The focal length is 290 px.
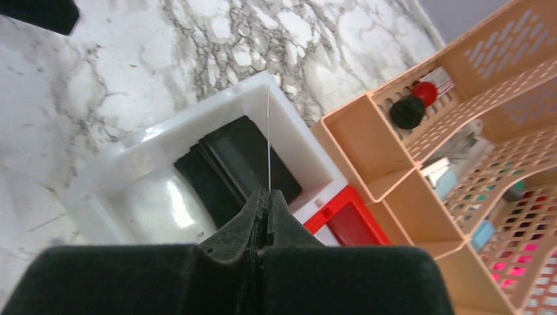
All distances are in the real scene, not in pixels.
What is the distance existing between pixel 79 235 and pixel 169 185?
0.255ft

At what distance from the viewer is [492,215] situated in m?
0.39

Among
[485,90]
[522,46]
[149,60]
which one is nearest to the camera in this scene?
[149,60]

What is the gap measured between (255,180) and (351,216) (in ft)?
0.30

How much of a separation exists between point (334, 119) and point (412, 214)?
0.399 ft

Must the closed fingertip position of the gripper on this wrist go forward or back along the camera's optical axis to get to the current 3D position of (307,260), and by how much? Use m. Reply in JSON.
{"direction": "back", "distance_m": 0.117}

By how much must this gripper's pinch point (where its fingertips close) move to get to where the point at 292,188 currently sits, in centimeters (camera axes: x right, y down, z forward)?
(1.7, 0.9, 12.9)

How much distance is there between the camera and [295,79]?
350mm

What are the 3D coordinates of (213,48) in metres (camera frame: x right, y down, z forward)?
(-0.076, -0.125, 0.321)

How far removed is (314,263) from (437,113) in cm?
45.1

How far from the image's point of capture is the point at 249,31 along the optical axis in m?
0.35

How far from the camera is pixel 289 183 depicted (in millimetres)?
278

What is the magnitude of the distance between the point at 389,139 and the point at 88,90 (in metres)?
0.28

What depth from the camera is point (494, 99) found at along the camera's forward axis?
0.32 metres

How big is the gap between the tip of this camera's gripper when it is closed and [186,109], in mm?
101

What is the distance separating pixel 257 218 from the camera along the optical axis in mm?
101

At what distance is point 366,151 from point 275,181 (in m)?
0.10

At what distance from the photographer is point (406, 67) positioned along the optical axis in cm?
43.5

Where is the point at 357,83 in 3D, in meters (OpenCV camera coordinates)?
(0.105, -0.104, 0.387)

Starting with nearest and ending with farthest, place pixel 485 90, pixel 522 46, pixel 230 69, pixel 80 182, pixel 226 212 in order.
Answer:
pixel 80 182
pixel 226 212
pixel 230 69
pixel 522 46
pixel 485 90

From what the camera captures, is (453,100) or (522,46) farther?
(453,100)

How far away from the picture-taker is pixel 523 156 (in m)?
0.34

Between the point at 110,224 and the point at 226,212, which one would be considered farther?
the point at 226,212

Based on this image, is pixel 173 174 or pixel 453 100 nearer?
pixel 173 174

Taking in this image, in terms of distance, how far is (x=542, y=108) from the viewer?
1.219 feet

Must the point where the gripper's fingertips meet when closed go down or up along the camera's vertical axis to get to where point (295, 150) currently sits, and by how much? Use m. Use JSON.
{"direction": "up", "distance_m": 0.026}

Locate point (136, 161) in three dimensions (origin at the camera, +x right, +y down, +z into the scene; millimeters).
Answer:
(-104, 2, 205)
